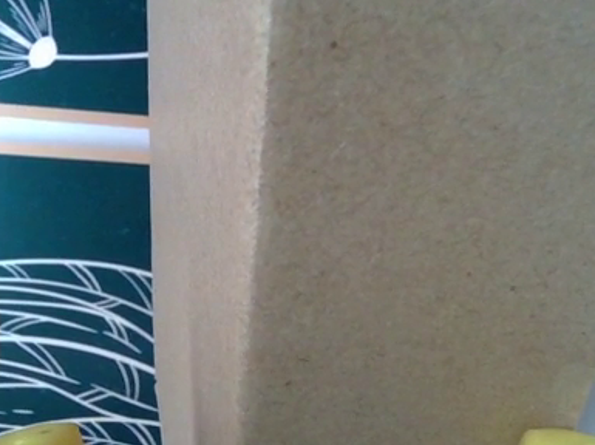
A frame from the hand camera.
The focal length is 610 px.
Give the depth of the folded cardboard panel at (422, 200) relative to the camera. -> 7.0 cm
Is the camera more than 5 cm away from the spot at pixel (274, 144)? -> Yes
